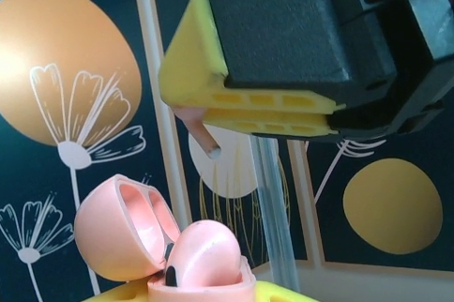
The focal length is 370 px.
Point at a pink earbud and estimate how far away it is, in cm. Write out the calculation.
Position in the image: (204, 258)
Opposite edges: (170, 254), (240, 254)
Span in pixels = 240 - 170 = 70 px
Actual span ≈ 1.4 cm
Distance = focal length · actual span / span in pixels = 370 · 1.4 / 70 = 7.4 cm
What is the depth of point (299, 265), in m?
0.852
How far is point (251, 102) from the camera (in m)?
0.124
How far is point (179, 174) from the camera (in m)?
0.716
